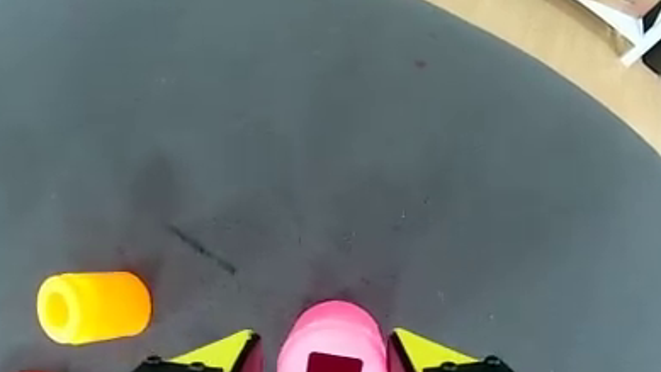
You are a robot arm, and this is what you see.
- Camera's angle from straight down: 14°
